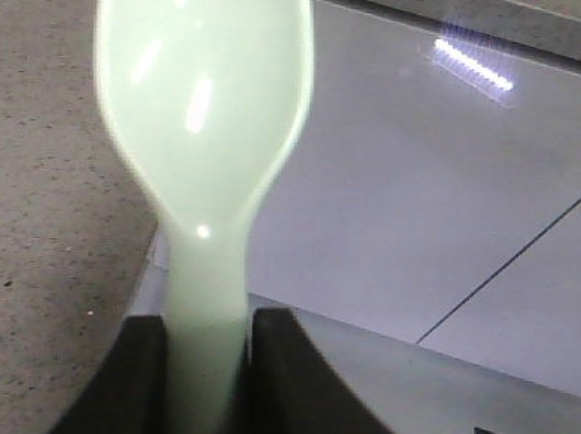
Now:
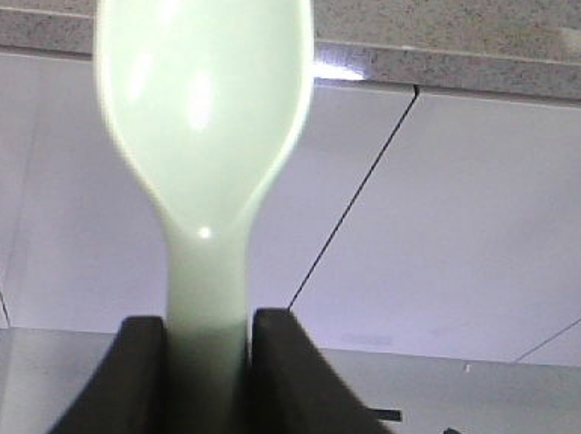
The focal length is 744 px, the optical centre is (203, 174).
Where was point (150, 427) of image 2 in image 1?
on the gripper
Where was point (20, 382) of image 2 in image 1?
hidden
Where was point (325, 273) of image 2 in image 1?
[505, 278]
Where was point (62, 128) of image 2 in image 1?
[323, 78]
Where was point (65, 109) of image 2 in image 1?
[335, 59]
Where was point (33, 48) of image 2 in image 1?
out of view
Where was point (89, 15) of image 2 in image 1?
out of view
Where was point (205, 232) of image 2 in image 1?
moved
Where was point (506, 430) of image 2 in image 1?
out of view
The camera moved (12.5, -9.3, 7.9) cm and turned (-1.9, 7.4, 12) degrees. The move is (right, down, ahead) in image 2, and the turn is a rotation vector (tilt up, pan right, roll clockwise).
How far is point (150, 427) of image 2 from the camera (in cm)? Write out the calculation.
In image 1: it moves with the camera, so can't triangulate
Depth by eye ≈ 8.8 cm
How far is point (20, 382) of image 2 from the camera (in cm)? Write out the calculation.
In image 1: hidden, so can't triangulate
Depth by eye ≈ 118.2 cm
